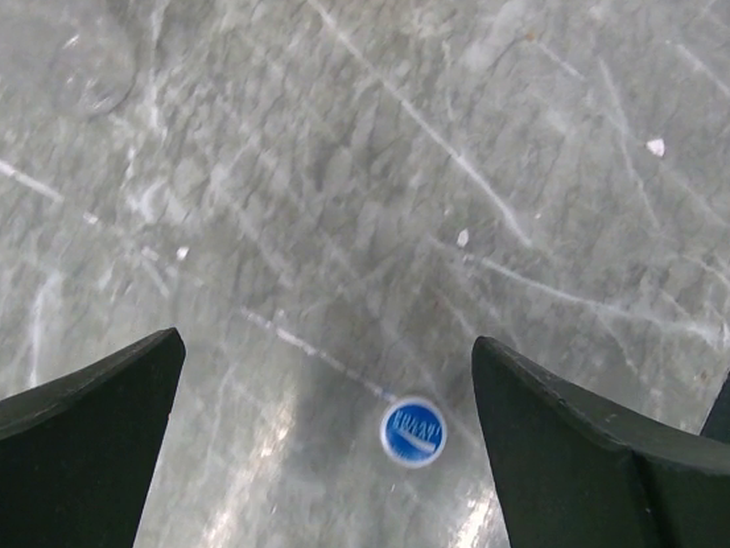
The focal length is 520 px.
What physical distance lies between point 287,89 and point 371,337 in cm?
14.2

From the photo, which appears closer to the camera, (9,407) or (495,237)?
(9,407)

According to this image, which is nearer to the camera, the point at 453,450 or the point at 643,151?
the point at 453,450

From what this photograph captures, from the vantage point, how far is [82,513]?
0.304 feet

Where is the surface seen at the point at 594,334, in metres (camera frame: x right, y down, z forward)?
(0.107, 0.028, 0.244)

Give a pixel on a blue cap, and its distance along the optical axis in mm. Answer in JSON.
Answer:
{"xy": [413, 432], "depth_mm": 224}

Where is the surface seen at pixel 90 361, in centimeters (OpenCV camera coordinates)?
(-13.9, 4.4, 25.4)

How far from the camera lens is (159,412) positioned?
130 millimetres

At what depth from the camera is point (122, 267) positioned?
0.866 feet

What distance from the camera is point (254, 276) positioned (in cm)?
25.9

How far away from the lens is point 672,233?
251 mm

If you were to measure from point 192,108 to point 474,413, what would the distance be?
0.711ft

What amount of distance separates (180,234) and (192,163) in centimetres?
4.0

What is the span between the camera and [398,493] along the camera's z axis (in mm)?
233

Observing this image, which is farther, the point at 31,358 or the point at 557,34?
the point at 557,34

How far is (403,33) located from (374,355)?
0.571 ft

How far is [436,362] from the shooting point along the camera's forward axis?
0.245 meters

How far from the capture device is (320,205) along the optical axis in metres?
0.265
